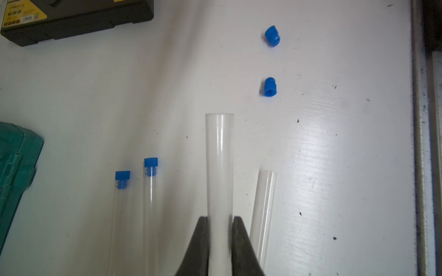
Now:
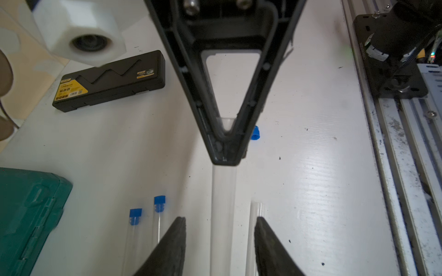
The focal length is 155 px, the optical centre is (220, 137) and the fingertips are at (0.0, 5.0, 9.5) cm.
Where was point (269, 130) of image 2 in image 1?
[288, 84]
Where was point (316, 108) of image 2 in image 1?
[350, 60]
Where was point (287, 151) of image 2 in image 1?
[308, 113]
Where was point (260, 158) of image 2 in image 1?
[273, 120]
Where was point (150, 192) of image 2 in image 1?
[139, 152]
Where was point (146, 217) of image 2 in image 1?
[135, 180]
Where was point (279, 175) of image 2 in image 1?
[295, 141]
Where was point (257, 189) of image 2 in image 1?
[266, 156]
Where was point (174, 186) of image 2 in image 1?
[169, 147]
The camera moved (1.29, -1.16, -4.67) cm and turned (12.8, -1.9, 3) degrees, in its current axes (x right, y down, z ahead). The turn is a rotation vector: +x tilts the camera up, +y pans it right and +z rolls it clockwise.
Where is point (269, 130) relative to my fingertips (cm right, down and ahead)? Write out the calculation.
Same point in image 1: (288, 84)
Lens distortion: small
Without the rotation = (288, 84) rotated by (-12.8, 1.9, -3) degrees = (289, 117)
Disparity in x = 289 − 269 = 20 px
Pixels from centre = 289 − 220 = 69 px
Depth = (focal length × move right − pixels from centre × move ahead) ÷ disparity = (155 × 1.29 − 69 × (-4.67)) ÷ 20 = (199.95 − (-322.23)) ÷ 20 = 522.18 ÷ 20 = 26.1 cm
Right of the camera = (x − centre x) × depth ÷ focal length = (269 − 220) × 26.1 ÷ 155 = 8.3 cm
Down from the camera = (y − centre y) × depth ÷ focal length = (130 − 137) × 26.1 ÷ 155 = -1.2 cm
From the fingertips = (right, down, depth) − fingertips = (8.3, -1.2, 26.1) − (0.0, 5.0, 9.5) = (8.3, -6.2, 16.6) cm
If I closed now, would that point be between the fingertips? no
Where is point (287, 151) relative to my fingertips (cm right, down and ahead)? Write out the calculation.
Same point in image 1: (308, 113)
Lens distortion: small
Without the rotation = (308, 113) rotated by (-12.8, 1.9, -3) degrees = (313, 143)
Disparity in x = 313 − 287 = 26 px
Pixels from centre = 313 − 220 = 93 px
Depth = (focal length × move right − pixels from centre × move ahead) ÷ disparity = (155 × 1.29 − 93 × (-4.67)) ÷ 26 = (199.95 − (-434.31)) ÷ 26 = 634.26 ÷ 26 = 24.4 cm
Right of the camera = (x − centre x) × depth ÷ focal length = (287 − 220) × 24.4 ÷ 155 = 10.5 cm
Down from the camera = (y − centre y) × depth ÷ focal length = (151 − 137) × 24.4 ÷ 155 = 2.2 cm
From the fingertips = (right, down, depth) − fingertips = (10.5, 2.2, 24.4) − (0.0, 5.0, 9.5) = (10.5, -2.8, 14.9) cm
If I closed now, would that point be between the fingertips? no
